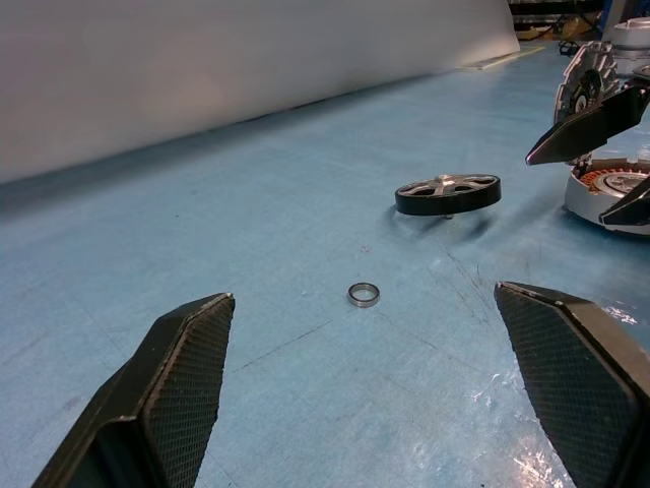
1. distance from camera to the motor housing seen at (x=610, y=192), in cm?
Roughly 28.1 centimetres
2. I want to know how far the motor housing seen at (x=610, y=192) is from pixel (x=157, y=256). Use cm.
Roughly 33.3 centimetres
3. Please report the distance between the lens and the spoked rotor seen at (x=447, y=192). Use cm.
Roughly 29.1 centimetres
4. camera to pixel (x=339, y=204) distance pls
Use cm.
Roughly 35.1 centimetres
